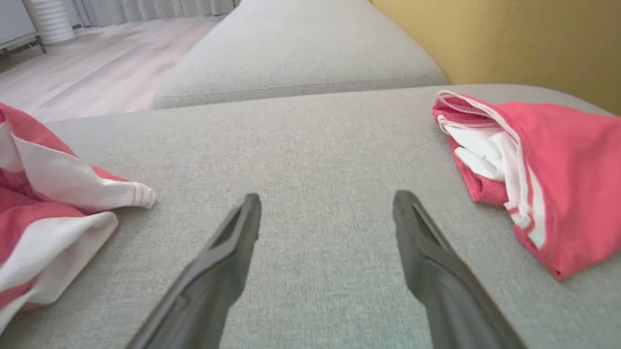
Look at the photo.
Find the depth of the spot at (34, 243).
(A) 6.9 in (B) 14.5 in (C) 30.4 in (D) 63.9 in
A
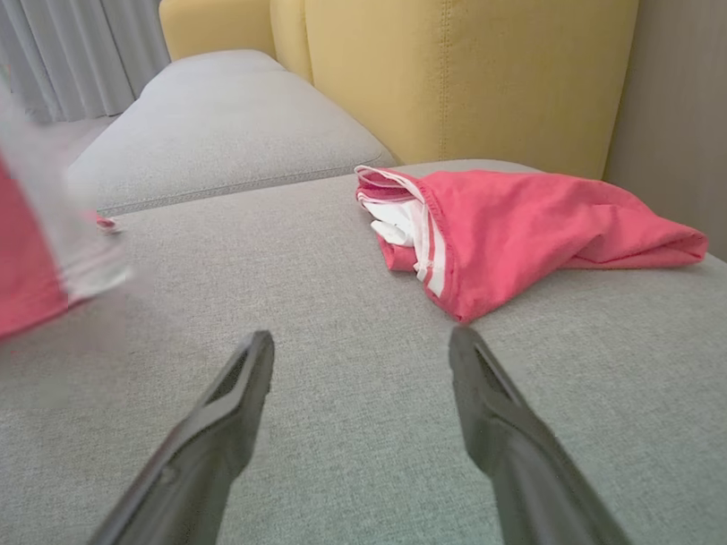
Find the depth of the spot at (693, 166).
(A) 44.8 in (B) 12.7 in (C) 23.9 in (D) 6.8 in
C
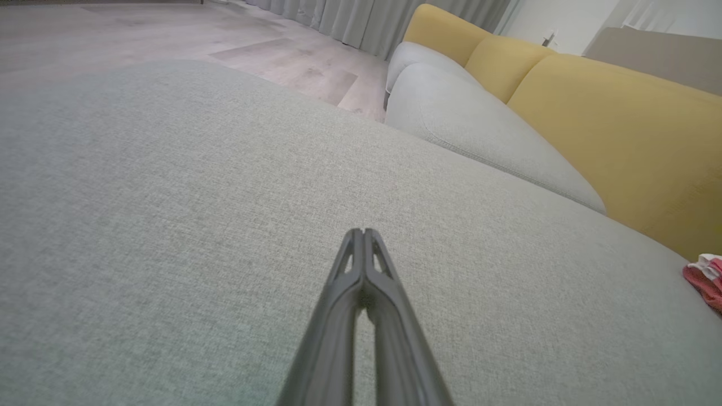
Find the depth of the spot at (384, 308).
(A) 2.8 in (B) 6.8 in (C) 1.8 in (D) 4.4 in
A
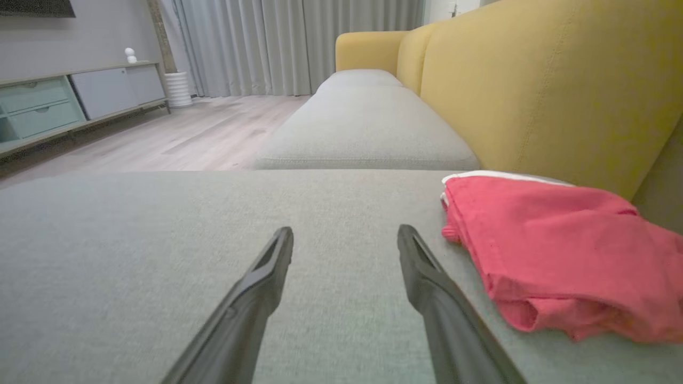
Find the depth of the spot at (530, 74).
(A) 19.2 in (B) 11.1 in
A
